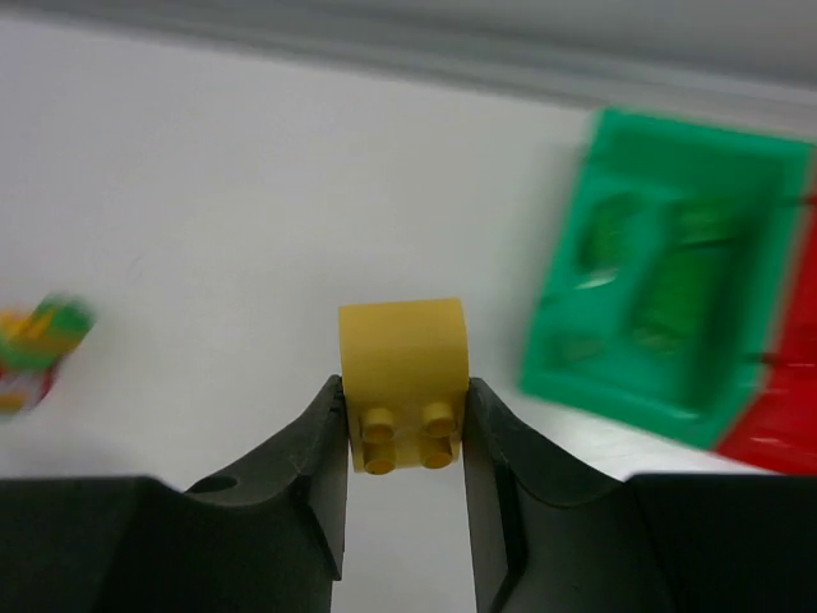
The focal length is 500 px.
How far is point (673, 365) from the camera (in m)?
0.333
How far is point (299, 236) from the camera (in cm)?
41.8
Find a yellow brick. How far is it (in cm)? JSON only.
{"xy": [404, 350], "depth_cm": 12.7}
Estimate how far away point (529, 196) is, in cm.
37.7
